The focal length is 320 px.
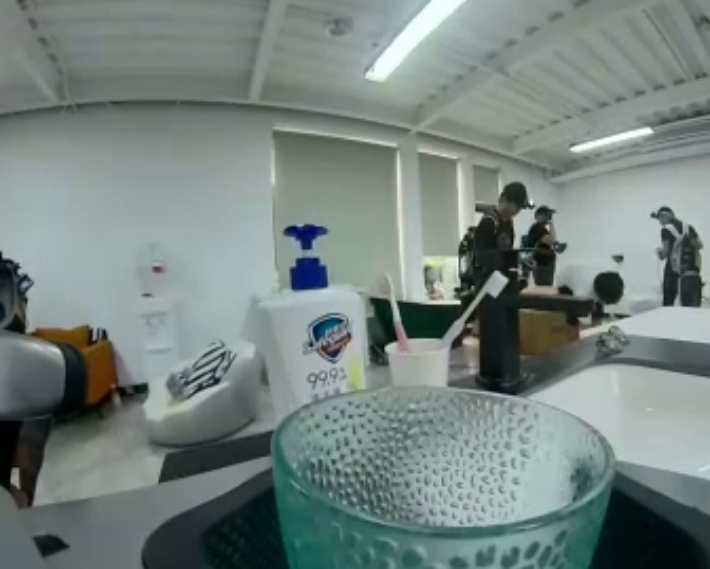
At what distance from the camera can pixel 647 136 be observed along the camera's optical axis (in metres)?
2.856

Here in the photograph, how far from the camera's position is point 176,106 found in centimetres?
297.4

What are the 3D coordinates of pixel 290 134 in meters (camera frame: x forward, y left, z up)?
(3.409, 0.745, 1.614)

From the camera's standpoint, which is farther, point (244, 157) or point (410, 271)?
point (410, 271)

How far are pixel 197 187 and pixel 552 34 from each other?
3.401 metres

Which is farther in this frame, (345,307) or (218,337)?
(218,337)

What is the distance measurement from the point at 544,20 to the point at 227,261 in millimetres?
3513

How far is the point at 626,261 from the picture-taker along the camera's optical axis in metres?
3.521

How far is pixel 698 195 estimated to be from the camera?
2.436 meters

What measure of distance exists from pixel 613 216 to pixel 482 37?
3.271 m

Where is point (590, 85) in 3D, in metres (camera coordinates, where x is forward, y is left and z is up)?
(2.496, -2.354, 2.225)

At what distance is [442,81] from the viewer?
9.626ft

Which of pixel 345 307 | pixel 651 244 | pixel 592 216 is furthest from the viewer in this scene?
pixel 592 216

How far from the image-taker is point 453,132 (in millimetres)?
3840

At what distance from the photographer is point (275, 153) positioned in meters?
3.365

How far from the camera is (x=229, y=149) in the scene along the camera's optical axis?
318.4 cm

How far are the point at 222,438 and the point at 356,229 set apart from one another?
2.557m

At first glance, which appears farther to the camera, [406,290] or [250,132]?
[406,290]

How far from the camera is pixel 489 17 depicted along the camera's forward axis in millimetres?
1949

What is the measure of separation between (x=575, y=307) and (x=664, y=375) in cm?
24.9

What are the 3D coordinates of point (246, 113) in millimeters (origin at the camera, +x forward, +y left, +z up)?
(3214, 1194, 1763)

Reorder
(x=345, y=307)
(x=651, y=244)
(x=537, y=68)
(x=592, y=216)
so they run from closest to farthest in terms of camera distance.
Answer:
(x=345, y=307) → (x=537, y=68) → (x=651, y=244) → (x=592, y=216)

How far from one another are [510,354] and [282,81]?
354.0 centimetres
